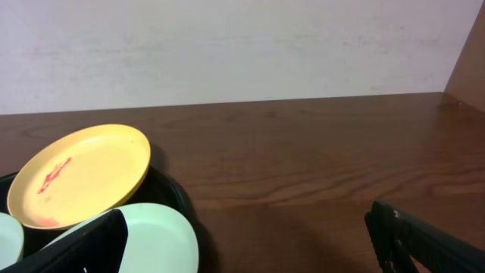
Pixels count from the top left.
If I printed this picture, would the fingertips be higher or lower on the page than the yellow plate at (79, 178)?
The fingertips are lower in the picture.
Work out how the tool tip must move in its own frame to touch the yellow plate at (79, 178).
Shift 9.2 inches left, 5.2 inches down and 8.7 inches forward.
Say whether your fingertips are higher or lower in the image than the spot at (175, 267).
The fingertips are higher in the image.
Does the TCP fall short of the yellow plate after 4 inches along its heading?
Yes.
